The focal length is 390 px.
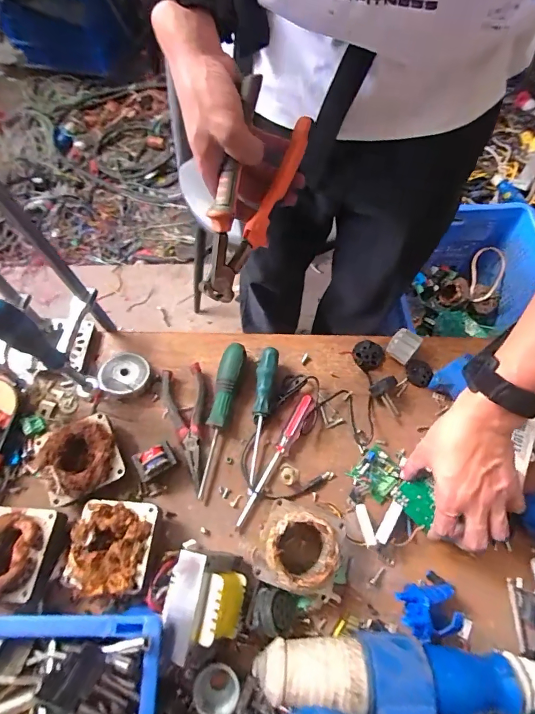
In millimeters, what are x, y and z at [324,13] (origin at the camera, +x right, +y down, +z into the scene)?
(43, -256, 292)

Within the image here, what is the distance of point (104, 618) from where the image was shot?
1.104ft

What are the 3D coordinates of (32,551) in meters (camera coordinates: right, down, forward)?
(-0.232, 0.192, 0.386)

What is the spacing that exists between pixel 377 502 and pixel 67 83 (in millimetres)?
2193

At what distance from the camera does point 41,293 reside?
4.302 feet

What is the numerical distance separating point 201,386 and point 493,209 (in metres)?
1.080

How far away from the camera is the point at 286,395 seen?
49.2cm

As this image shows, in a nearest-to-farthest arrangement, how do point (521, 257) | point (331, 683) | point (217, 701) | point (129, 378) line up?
point (331, 683) → point (217, 701) → point (129, 378) → point (521, 257)

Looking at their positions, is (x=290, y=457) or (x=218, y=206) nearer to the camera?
(x=218, y=206)

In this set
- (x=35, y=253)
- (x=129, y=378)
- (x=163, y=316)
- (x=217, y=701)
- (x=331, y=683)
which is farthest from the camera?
(x=35, y=253)

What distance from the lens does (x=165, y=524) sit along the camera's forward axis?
0.438m

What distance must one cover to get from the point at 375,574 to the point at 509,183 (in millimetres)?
1528

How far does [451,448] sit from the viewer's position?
0.359m

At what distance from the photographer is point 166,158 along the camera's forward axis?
165.9 cm

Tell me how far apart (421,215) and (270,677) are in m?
0.565

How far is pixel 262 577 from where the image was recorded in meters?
0.397

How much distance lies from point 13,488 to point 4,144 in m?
1.768

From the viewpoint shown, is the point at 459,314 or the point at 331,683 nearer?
the point at 331,683

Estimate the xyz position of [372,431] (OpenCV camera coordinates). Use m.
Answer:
(0.129, 0.091, 0.482)

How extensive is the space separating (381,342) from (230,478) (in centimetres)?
26.9

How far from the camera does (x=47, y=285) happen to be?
1.311 m

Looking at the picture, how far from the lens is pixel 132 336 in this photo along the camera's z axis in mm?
544

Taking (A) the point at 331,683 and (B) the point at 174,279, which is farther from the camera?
(B) the point at 174,279
